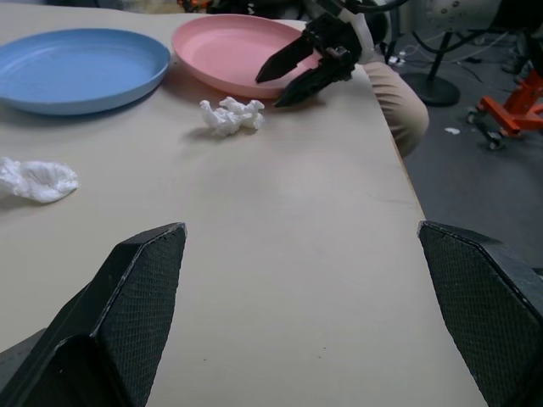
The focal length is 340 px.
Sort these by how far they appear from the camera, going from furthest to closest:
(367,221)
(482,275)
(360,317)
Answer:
(367,221)
(360,317)
(482,275)

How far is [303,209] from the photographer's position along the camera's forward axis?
0.257 meters

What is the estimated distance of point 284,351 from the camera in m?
0.180

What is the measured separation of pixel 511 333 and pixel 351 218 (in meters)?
0.192

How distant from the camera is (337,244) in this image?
0.235 metres

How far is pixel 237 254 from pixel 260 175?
8.5 cm

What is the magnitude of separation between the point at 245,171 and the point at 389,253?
13.2 cm

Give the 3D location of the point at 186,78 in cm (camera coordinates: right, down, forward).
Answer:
(-10.2, -15.2, 40.0)

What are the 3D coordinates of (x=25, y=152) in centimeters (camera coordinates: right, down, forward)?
(-21.6, -4.6, 29.0)

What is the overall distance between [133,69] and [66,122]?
116 millimetres

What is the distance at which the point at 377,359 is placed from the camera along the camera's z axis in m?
0.180

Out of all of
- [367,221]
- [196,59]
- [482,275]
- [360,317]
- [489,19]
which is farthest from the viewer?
[196,59]

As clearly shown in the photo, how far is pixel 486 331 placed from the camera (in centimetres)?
7.1

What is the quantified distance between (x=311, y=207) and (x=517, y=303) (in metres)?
0.199

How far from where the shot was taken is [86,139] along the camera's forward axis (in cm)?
30.6

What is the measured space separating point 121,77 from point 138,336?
387 millimetres

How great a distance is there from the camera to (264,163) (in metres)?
0.295

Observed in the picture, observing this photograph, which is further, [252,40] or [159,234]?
[252,40]

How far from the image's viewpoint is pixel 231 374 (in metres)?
0.170

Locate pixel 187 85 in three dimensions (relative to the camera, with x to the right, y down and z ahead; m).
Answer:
(-0.098, -0.139, 0.389)

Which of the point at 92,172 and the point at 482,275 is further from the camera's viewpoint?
the point at 92,172

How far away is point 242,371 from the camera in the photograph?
0.171m

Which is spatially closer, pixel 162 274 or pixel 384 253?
pixel 162 274
